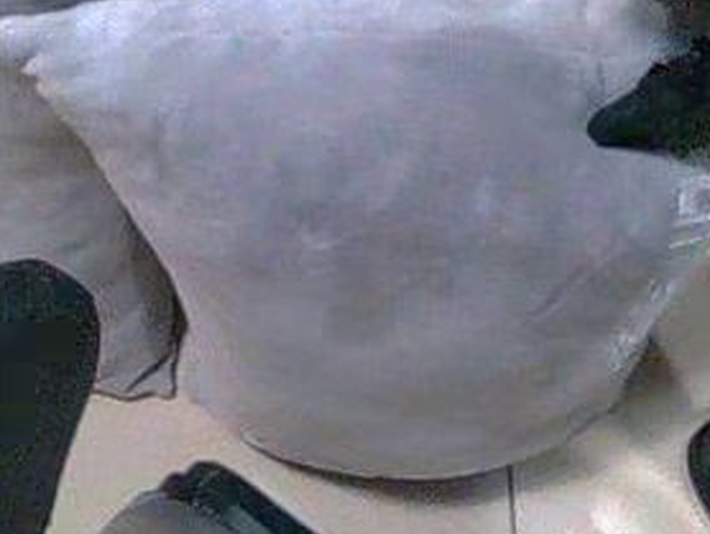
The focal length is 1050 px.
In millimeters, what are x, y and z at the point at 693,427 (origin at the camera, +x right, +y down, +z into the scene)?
(225, 107, 696)

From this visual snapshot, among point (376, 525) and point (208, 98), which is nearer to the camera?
point (208, 98)

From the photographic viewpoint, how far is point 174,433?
0.69 meters

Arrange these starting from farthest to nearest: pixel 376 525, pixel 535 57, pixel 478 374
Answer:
pixel 376 525 > pixel 478 374 > pixel 535 57

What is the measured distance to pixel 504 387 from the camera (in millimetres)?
489

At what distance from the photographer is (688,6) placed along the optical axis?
13.69 inches

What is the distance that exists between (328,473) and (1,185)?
29.9 cm

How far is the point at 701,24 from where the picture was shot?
33.8 centimetres

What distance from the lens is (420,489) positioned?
0.68m

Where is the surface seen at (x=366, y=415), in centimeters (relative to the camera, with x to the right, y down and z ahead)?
(0.7, 7.6, 53.5)

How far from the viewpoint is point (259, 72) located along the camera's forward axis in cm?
35.4

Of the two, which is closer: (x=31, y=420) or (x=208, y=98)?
(x=31, y=420)

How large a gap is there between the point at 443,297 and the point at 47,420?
13.28 inches

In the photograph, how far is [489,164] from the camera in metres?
0.37

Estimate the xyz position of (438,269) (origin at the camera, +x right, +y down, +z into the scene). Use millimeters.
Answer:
(33, 1, 404)

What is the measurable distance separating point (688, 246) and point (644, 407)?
32.5 centimetres

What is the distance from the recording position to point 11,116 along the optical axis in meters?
0.45

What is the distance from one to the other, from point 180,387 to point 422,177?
369mm

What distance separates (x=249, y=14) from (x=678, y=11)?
0.472ft

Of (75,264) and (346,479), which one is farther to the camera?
(346,479)

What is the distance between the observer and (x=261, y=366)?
516 mm

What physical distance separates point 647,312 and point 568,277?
6.4cm

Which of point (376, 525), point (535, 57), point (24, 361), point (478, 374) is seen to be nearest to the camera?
point (24, 361)
